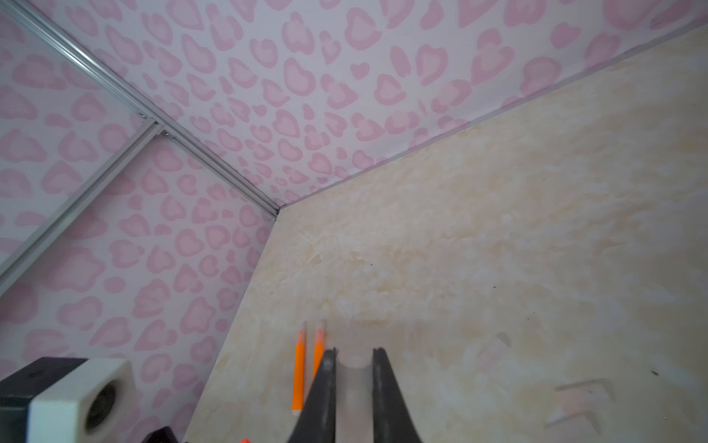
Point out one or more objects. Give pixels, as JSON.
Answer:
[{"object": "clear pen cap", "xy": [354, 383]}]

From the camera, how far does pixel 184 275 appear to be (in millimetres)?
663

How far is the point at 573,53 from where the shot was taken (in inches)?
15.46

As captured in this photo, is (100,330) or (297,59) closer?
(297,59)

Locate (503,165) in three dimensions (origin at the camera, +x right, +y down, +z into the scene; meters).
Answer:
(0.236, -0.083, 0.387)

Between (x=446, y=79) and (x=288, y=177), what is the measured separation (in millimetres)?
497

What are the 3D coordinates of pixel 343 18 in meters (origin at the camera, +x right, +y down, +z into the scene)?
(-0.015, -0.328, 0.426)

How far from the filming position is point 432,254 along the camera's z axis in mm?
382

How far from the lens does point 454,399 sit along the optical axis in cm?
27.0

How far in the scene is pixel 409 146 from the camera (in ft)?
1.892

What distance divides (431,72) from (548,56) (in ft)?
0.597

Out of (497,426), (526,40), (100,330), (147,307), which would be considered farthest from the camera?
(147,307)

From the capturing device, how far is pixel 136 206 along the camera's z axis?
0.612 m

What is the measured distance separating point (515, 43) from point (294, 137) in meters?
0.486

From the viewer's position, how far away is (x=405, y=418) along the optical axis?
63 mm

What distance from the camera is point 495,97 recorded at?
46.8cm

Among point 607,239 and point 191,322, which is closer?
point 607,239

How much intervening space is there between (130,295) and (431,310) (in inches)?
26.17
